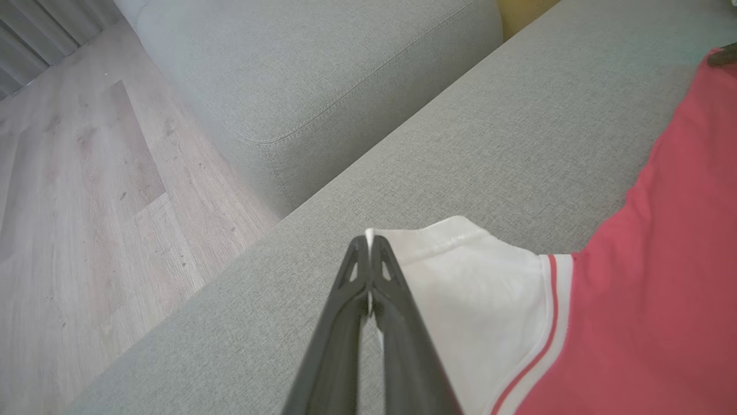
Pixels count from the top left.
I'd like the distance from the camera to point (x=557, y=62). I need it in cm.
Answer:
The depth is 28.6 cm.
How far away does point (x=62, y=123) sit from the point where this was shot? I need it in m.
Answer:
Somewhere near 1.487 m.
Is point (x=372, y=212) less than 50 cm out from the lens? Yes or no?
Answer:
yes
